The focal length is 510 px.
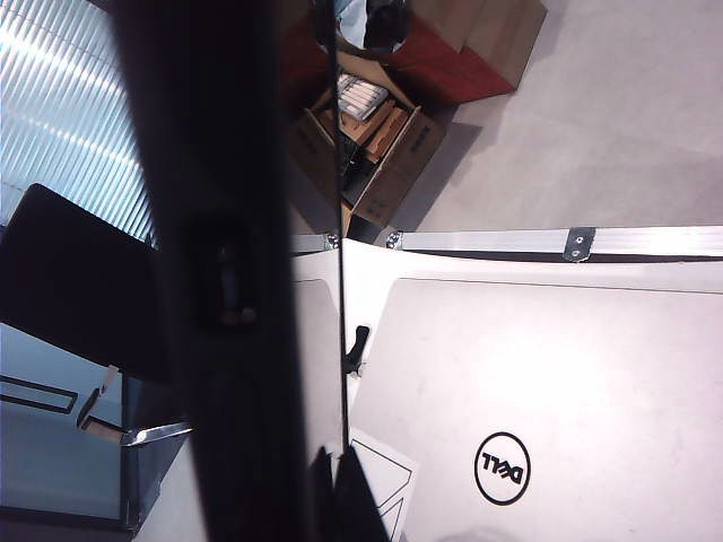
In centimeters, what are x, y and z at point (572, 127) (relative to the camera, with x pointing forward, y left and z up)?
(130.7, -51.7, 36.1)

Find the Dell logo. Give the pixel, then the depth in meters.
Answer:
(503,468), 0.299 meters

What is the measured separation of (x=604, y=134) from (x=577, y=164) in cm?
8.6

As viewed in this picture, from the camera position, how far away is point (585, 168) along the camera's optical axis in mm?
1224

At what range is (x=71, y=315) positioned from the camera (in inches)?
51.17

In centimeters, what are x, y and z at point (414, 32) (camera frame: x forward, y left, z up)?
(141.3, -12.6, 65.0)

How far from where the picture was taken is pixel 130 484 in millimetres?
2857

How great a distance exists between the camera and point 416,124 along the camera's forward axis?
5.483 ft

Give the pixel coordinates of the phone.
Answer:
(216, 283)

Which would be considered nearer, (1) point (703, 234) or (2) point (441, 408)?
(2) point (441, 408)

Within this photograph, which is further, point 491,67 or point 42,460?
point 42,460

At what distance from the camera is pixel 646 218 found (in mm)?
1054

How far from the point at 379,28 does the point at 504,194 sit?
0.545 metres

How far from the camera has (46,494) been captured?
280.8 cm

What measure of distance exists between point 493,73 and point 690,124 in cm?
60.9

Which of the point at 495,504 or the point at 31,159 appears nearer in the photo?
the point at 495,504

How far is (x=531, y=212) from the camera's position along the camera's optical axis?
130.9 centimetres

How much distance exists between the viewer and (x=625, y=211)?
3.603ft

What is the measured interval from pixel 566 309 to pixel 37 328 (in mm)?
1294
